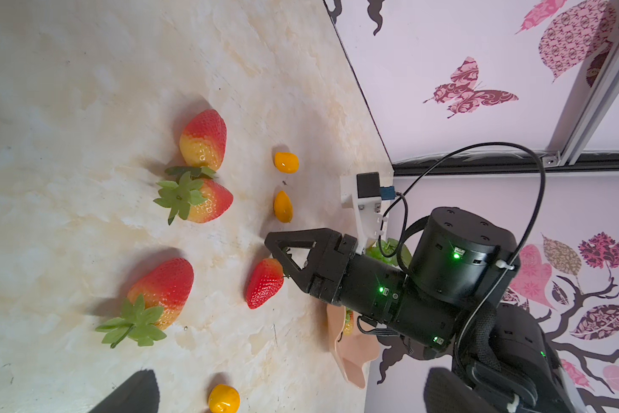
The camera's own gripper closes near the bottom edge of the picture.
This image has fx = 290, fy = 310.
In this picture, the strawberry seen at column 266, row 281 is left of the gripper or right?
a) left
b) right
a)
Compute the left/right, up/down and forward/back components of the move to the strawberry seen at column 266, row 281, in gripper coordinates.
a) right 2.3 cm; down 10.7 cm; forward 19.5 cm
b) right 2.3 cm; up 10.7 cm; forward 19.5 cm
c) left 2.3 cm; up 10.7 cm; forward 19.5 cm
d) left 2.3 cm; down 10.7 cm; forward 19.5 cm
d)
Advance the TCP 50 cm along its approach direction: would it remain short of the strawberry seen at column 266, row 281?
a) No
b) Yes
a)
